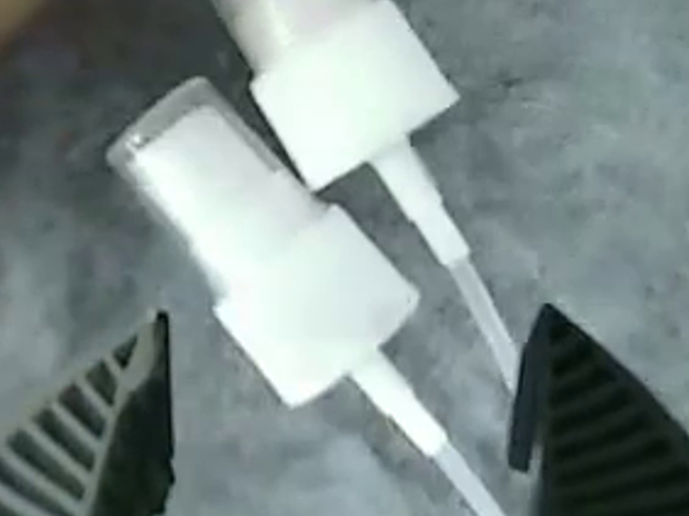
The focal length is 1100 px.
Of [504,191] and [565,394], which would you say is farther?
[504,191]

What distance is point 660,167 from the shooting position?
17.0 cm

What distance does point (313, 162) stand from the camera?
14.7 centimetres

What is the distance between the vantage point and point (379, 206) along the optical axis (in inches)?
6.48

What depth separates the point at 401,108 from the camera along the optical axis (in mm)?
146

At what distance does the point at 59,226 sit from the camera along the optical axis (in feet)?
0.520

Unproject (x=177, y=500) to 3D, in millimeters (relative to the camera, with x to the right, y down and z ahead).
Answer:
(-25, 36, 162)

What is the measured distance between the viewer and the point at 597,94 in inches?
6.63

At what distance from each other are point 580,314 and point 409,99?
4.6cm

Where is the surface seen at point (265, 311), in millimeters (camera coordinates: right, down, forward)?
(-11, 7, 147)

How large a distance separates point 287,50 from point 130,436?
60 millimetres

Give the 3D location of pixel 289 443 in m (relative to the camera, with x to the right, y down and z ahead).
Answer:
(-0.008, 0.028, 0.164)

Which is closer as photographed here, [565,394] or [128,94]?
[565,394]

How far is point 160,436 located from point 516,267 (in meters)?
0.068

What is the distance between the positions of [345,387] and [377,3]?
0.056 metres

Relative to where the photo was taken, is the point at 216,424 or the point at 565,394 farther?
the point at 216,424

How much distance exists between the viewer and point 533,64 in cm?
16.7

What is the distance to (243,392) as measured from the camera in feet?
0.533

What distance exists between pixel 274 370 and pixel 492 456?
0.040 metres

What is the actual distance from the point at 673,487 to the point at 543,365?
0.078ft

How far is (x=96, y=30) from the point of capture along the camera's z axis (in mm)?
157
